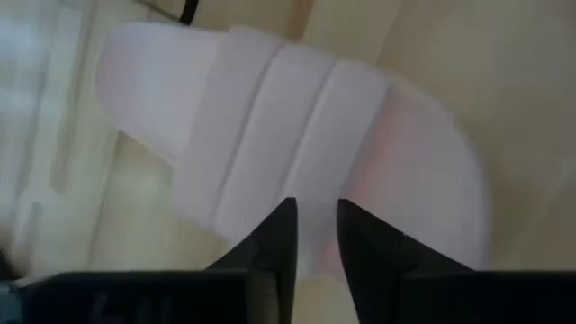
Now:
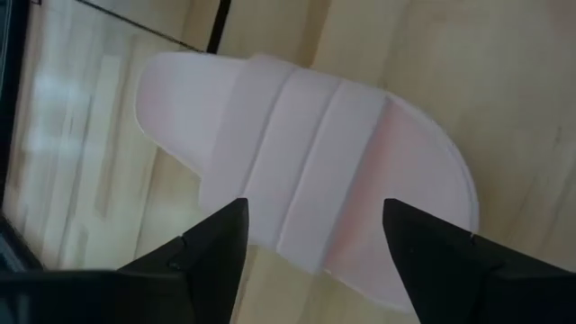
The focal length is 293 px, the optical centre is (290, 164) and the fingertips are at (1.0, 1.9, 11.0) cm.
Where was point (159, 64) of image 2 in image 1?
[124, 35]
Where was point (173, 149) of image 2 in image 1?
[139, 135]
